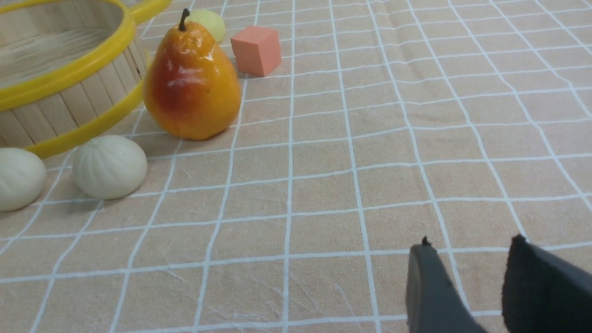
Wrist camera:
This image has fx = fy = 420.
Of point (411, 30) and point (68, 290), the one sitting further away is point (411, 30).
The distance from the camera to point (179, 96) is 32.9 cm.
The depth of point (20, 291) is 27.4 cm.
The z-distance from the camera to point (347, 178) is 31.1 cm.
The estimated distance from point (20, 291) to point (179, 96) is 17.1 cm.
